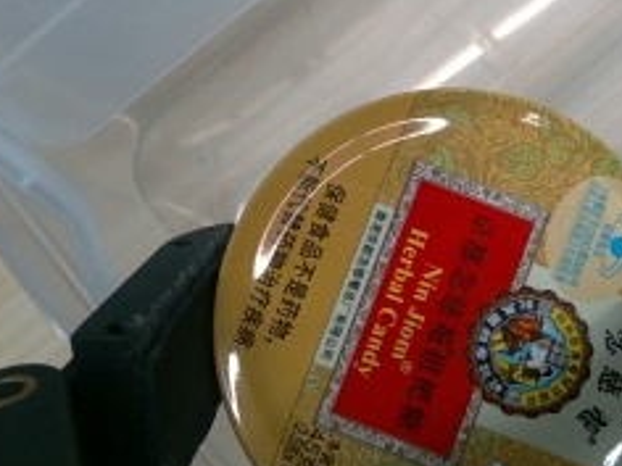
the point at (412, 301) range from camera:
7.7 centimetres
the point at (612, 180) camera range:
7.4 centimetres
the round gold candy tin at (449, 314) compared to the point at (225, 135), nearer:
the round gold candy tin at (449, 314)
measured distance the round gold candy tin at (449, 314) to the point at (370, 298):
1.1 centimetres
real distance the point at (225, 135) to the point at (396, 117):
15.7 centimetres
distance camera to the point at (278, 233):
8.1 centimetres
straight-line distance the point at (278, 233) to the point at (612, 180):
4.7 centimetres
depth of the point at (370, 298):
7.8 centimetres
